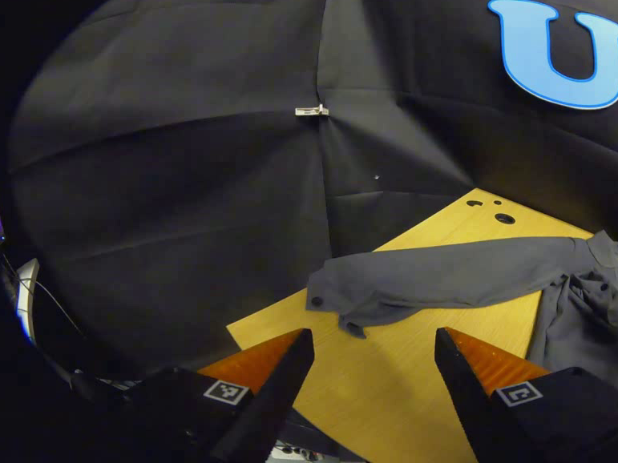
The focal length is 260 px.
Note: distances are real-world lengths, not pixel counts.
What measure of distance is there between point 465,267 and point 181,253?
66.5 cm

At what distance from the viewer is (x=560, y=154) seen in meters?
0.34

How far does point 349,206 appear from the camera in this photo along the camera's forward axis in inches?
30.56

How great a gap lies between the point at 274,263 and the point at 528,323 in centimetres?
66.5

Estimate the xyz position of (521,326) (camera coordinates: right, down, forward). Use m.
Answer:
(0.281, 0.161, 0.243)

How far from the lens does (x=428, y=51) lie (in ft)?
1.48

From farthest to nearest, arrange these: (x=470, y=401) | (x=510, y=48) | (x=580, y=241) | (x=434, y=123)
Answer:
(x=434, y=123) > (x=580, y=241) > (x=510, y=48) > (x=470, y=401)

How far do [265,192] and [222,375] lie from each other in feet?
2.02

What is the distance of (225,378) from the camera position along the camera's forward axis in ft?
0.31

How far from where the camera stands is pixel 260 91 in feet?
1.82

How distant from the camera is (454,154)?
0.63m

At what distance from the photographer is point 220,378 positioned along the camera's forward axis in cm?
9.6

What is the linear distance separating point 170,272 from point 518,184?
99.3 cm

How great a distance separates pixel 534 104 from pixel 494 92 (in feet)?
0.34

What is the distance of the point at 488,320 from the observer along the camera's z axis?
27.1 centimetres

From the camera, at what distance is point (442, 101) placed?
53.3cm

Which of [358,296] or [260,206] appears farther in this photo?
[260,206]

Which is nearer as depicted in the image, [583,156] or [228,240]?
[583,156]

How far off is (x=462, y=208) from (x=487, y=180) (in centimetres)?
15.2

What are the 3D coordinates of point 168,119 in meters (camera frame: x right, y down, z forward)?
(-0.354, -0.280, 0.490)

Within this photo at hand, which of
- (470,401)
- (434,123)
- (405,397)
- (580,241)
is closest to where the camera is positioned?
(470,401)

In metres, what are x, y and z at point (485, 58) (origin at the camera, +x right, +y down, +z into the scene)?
(0.364, -0.455, 0.347)

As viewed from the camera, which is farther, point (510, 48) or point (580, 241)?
point (580, 241)
